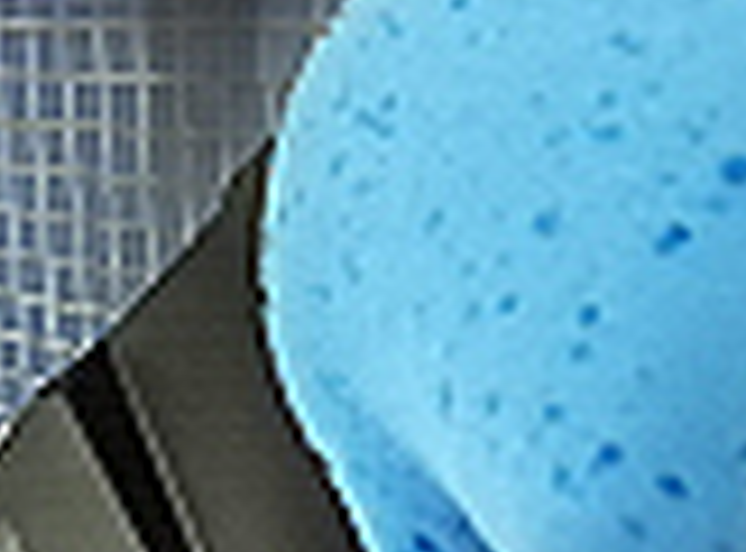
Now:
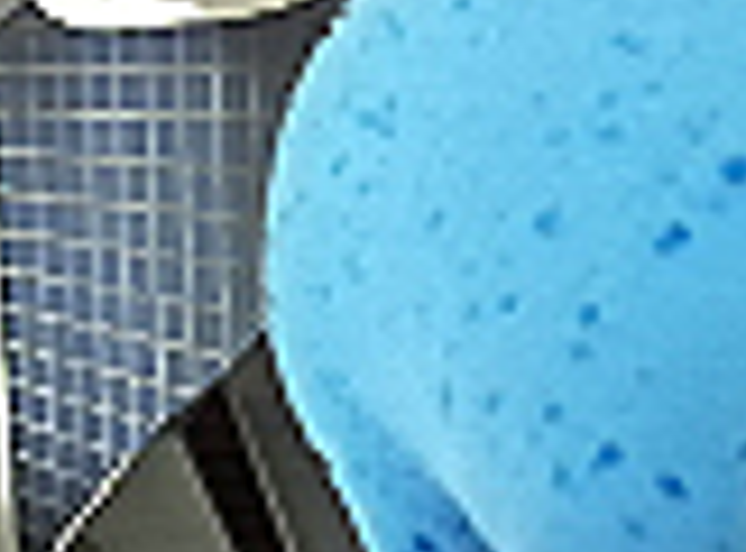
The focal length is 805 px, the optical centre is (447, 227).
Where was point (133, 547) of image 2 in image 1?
[23, 506]
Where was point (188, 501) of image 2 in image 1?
[78, 465]
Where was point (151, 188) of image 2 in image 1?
[40, 151]
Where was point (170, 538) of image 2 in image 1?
[59, 494]
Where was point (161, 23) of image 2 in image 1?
out of view
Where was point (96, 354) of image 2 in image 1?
out of view
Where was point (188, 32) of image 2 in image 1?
out of view
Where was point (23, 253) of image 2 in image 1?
out of view
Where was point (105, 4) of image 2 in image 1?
out of view
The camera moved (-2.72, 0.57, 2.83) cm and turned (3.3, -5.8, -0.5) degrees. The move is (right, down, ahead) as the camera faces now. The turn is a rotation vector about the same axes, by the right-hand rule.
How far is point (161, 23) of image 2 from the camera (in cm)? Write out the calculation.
Match in image 1: out of view, so can't triangulate
Estimated depth ≈ 85.7 cm
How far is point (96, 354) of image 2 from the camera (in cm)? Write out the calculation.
Match in image 1: out of view, so can't triangulate
Estimated depth ≈ 100.6 cm
